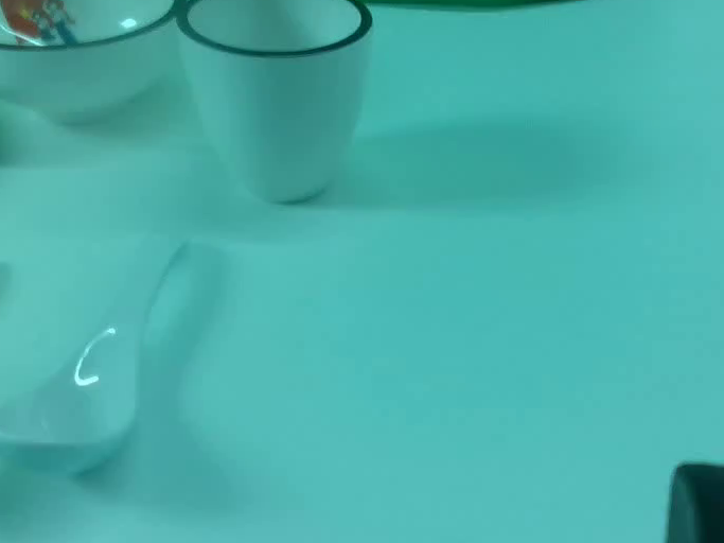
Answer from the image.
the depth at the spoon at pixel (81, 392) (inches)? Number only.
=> 13.0
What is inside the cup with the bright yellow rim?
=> The cup's rim is not bright yellow; it is dark.
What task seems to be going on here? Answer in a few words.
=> Handling or arranging tableware
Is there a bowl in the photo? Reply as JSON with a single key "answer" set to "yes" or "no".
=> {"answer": "yes"}
